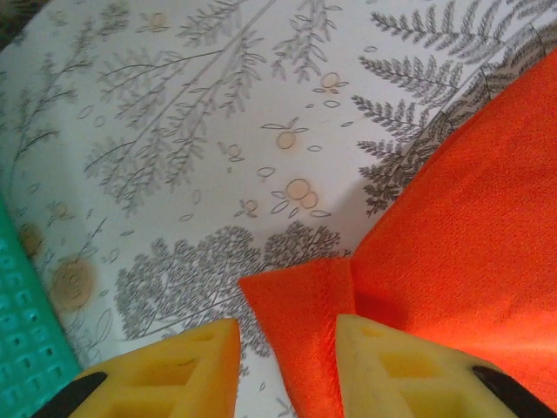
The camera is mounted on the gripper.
- How big is the sideways gap from the hand to the t-shirt @ x=305, y=305, and which way?
- Right: 0.3 inches
- Would the hand remain short of the t-shirt @ x=305, y=305 following a 3 inches forward move along its axis?
a. No b. Yes
- a
